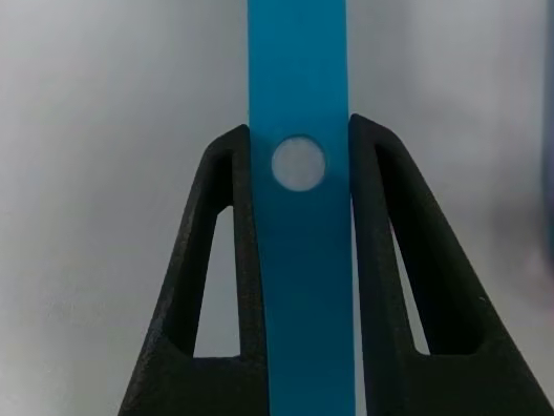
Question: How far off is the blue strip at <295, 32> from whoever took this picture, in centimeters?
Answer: 12.7 cm

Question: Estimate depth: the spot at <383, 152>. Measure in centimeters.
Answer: 12.3 cm

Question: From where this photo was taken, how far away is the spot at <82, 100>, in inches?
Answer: 5.7 in

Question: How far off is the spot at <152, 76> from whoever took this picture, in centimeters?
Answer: 14.7 cm

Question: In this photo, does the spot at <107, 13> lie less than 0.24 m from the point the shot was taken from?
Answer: Yep

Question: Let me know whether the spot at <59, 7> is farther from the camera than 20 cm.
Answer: Nope

